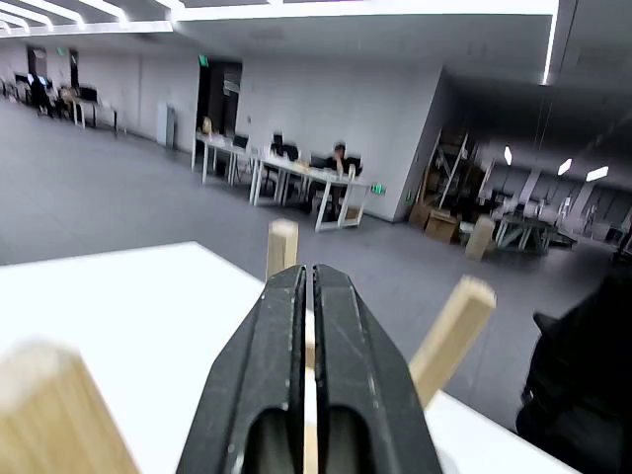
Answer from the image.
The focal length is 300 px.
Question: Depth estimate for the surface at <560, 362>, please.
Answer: In camera coordinates, the surface at <560, 362> has a depth of 37.9 inches.

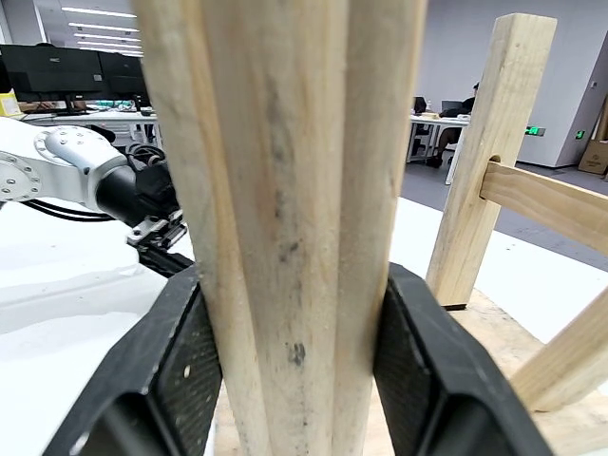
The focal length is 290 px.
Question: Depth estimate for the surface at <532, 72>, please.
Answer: In camera coordinates, the surface at <532, 72> has a depth of 8.4 inches.

